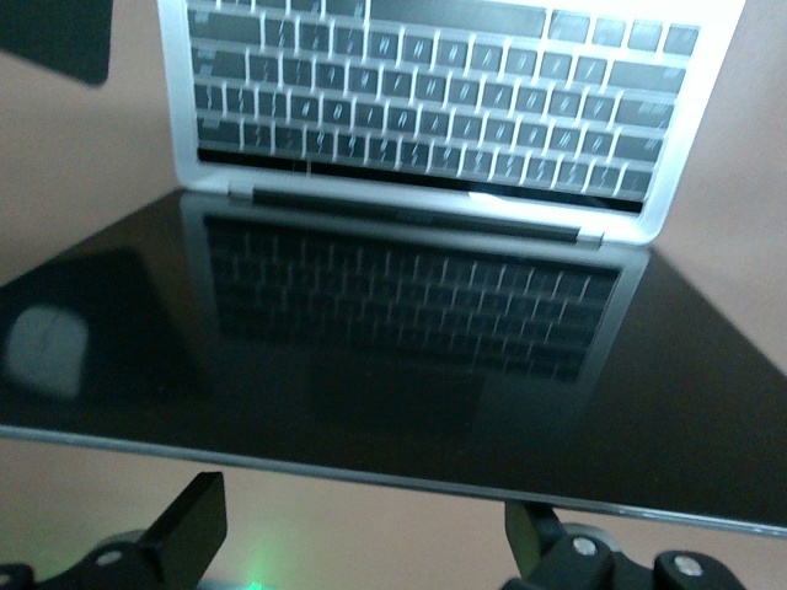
**Measured only along the gripper's pointing direction, how far away from the fingertips is the laptop at (x=536, y=116)? No need to be exact.**
Around 118 millimetres to go.

**what correction lines the end effector up with the laptop at (x=536, y=116)? horizontal and vertical
No need to be exact.**
The offset is 89 millimetres right and 157 millimetres up.

